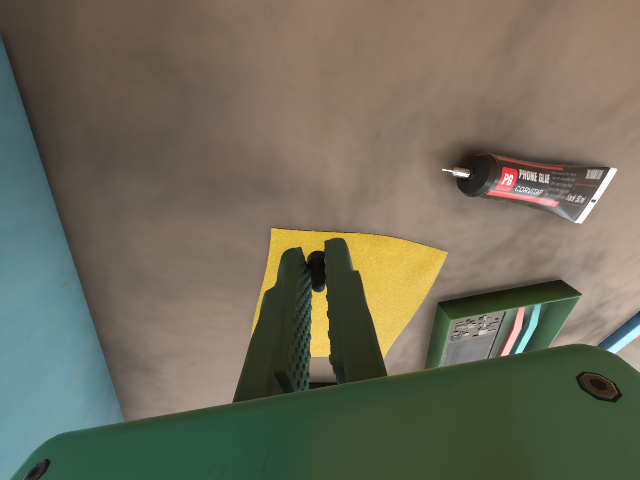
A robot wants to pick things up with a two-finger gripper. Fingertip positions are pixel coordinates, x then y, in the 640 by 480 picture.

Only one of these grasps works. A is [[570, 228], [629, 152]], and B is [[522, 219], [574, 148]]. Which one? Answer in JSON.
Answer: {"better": "B", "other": "slips"}

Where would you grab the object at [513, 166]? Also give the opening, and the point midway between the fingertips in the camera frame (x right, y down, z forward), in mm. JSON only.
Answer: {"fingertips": [[505, 214], [554, 144]], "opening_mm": 52, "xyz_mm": [149, -42, 177]}

